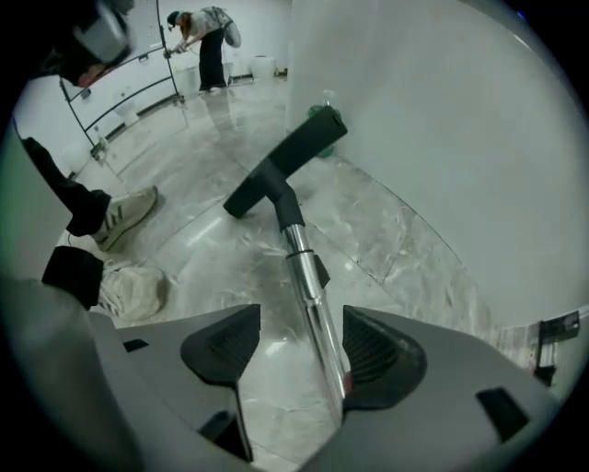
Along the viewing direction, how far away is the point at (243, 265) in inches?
approximately 10.3 inches

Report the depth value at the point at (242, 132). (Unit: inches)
approximately 19.8 inches

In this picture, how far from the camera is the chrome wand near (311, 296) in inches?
approximately 6.3 inches

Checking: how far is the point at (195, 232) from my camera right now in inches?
approximately 11.1 inches

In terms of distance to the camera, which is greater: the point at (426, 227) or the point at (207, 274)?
the point at (426, 227)

